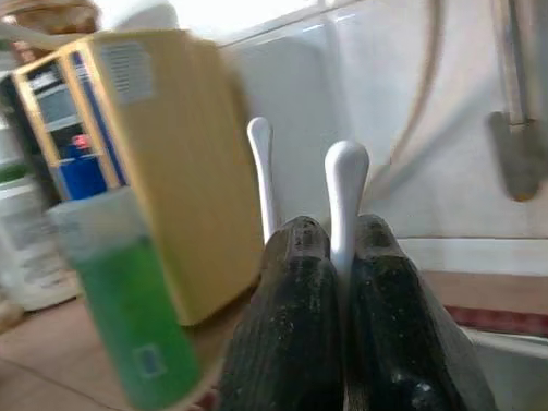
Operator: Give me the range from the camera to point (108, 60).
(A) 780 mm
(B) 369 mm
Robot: B
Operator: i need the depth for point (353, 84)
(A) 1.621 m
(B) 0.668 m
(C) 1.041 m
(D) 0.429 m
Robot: D
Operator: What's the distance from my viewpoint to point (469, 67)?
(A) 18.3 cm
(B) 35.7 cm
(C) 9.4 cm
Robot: B
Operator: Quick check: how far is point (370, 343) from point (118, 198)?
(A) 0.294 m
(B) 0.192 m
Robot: A
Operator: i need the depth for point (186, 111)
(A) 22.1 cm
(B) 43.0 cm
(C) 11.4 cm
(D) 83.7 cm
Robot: B
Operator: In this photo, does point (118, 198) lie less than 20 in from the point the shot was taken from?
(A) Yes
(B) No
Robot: A
